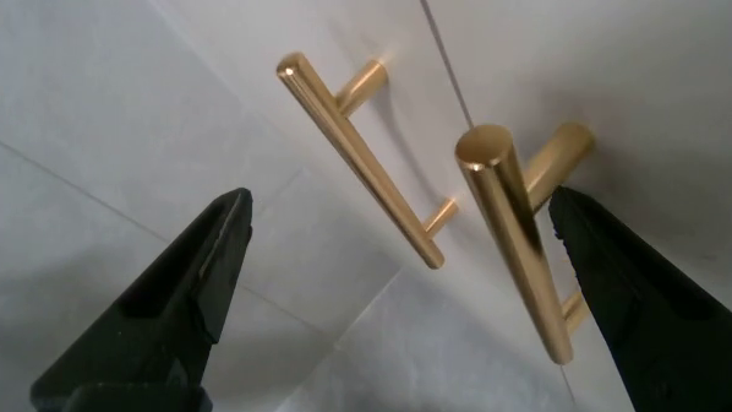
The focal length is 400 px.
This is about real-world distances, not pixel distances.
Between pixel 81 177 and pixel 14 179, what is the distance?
0.06m

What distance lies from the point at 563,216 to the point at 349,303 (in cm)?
76.1

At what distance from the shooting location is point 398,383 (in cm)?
76.5

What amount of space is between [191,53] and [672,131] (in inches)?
19.53

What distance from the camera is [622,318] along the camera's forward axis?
0.09 metres

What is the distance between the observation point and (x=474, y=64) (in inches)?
4.50

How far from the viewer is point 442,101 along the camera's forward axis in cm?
14.4

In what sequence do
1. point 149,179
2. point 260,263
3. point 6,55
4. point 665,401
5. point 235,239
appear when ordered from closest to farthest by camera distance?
point 665,401 → point 235,239 → point 6,55 → point 149,179 → point 260,263

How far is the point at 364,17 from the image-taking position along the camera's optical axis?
5.49 inches

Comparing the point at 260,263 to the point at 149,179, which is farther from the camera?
the point at 260,263

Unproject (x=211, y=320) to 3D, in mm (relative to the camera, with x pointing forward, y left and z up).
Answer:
(92, 36, -26)

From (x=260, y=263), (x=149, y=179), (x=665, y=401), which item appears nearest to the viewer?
(x=665, y=401)

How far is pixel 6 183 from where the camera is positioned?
1.387 ft

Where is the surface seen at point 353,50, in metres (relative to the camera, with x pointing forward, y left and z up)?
(0.166, 0.005, 0.064)

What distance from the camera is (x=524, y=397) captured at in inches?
25.09

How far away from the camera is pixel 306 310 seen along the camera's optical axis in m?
0.78

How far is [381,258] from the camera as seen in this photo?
0.84 metres

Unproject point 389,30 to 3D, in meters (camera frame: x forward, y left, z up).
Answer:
(0.133, -0.008, 0.059)

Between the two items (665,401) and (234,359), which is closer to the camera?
(665,401)

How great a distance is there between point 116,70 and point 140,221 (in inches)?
7.46

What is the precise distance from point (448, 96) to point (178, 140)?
454 millimetres

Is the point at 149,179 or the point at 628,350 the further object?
the point at 149,179

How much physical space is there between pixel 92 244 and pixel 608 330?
0.57 m
